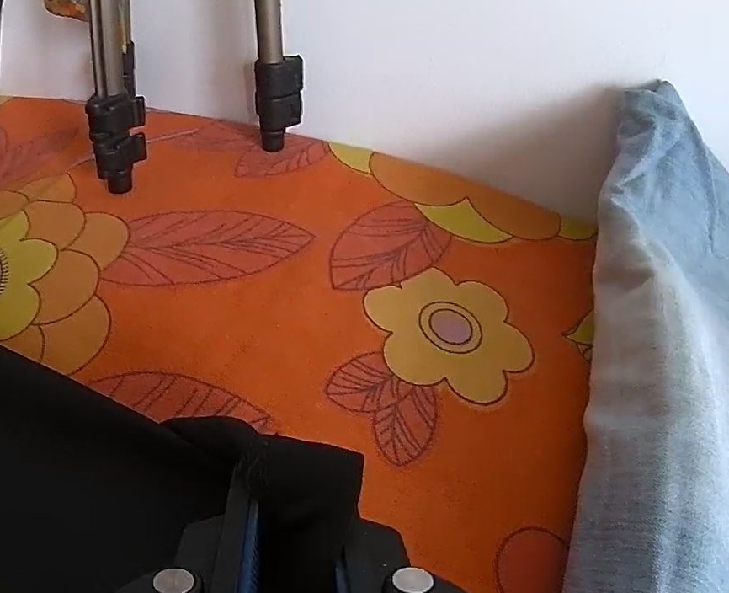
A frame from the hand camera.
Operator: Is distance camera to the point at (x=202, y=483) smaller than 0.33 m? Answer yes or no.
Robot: yes
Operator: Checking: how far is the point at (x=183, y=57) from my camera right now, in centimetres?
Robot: 27.7 cm
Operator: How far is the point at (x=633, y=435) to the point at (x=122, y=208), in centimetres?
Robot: 22.9 cm
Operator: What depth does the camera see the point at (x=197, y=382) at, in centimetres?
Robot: 16.5 cm
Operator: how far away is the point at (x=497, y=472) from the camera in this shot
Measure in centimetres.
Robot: 16.1 cm
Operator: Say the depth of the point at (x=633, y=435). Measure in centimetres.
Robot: 13.5 cm
